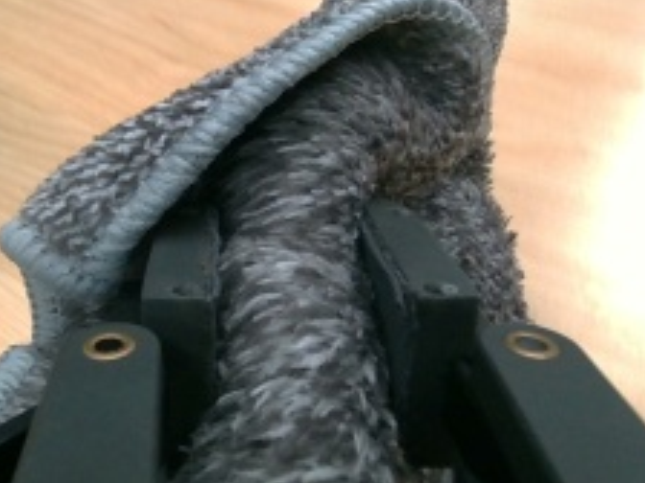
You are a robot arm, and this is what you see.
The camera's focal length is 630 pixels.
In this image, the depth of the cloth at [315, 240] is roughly 8.9 centimeters.
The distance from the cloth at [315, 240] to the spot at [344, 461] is 3.1 centimeters.
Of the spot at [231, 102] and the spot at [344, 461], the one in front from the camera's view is the spot at [344, 461].
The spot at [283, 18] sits 33.3 centimeters from the camera.
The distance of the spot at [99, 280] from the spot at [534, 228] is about 17.2 centimeters.
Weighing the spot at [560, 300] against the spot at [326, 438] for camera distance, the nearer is the spot at [326, 438].
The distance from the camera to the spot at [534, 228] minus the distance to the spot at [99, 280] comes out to 13.9 centimeters.
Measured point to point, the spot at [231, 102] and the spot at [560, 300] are 14.5 centimeters apart.
